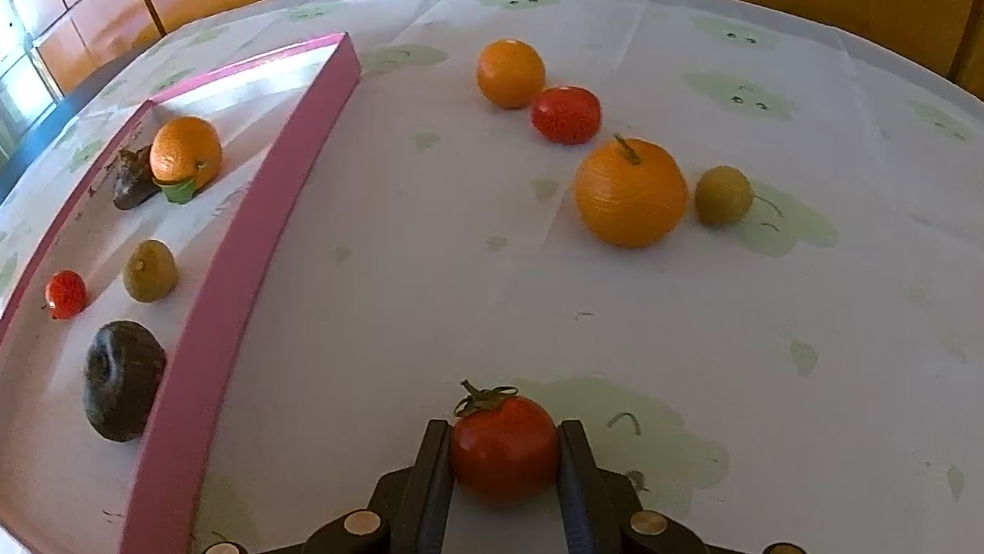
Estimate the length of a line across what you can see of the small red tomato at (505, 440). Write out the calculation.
True size ≈ 3.0 cm
Edges: (498, 504), (512, 388)
Size in pixels = sqrt((512 - 498)^2 + (504 - 388)^2) = 117 px
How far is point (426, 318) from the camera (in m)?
0.159
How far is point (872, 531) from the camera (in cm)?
10.1
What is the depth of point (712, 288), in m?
0.157
